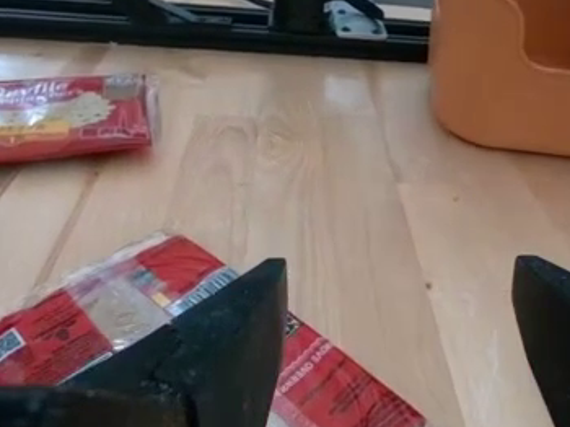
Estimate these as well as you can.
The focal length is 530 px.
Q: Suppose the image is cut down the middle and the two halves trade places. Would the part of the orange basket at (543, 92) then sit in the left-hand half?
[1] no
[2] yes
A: [2]
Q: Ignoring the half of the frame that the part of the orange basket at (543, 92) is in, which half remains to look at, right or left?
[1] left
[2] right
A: [1]
